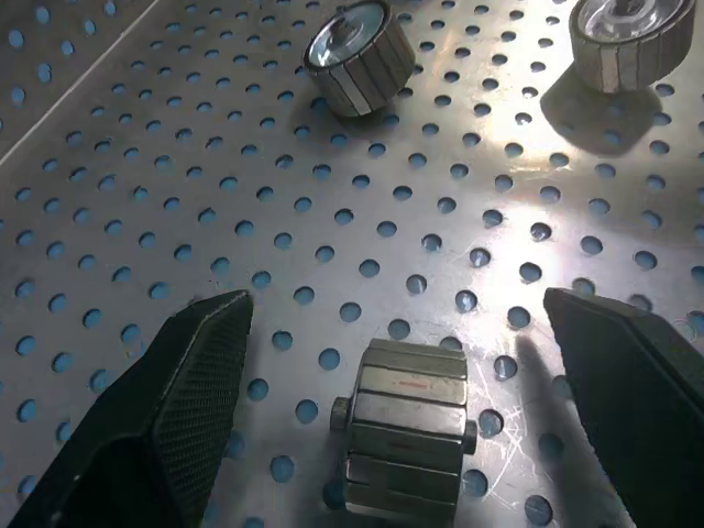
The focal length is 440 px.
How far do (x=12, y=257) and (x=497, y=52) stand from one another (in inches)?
7.96

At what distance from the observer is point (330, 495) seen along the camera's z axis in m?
0.106

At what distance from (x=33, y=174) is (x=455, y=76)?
177 mm

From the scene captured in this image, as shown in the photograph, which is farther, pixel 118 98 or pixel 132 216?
pixel 118 98

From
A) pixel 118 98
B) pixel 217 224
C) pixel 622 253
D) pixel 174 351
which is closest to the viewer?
pixel 174 351

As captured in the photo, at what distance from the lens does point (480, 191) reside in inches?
5.68

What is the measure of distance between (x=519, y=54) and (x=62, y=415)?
8.07 inches

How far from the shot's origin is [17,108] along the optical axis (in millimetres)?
175

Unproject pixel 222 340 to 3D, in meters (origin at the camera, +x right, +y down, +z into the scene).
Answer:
(-0.025, 0.014, 0.085)

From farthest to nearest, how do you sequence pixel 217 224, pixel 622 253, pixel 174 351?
pixel 217 224, pixel 622 253, pixel 174 351

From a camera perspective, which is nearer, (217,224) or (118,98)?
(217,224)

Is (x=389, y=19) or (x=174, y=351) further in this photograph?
(x=389, y=19)

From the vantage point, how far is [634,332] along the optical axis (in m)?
0.072

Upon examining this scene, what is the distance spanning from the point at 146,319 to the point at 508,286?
112 millimetres

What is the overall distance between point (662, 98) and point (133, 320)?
0.654 ft

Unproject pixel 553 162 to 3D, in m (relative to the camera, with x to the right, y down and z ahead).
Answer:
(0.069, -0.036, 0.147)

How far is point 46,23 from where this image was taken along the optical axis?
0.179m

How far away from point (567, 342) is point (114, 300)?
134 millimetres

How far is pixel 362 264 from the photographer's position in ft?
0.448

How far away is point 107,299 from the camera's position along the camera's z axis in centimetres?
14.2

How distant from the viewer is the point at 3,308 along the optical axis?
0.145 meters

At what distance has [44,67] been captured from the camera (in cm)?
18.1

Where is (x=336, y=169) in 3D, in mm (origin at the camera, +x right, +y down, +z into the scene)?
(-6, -36, 156)
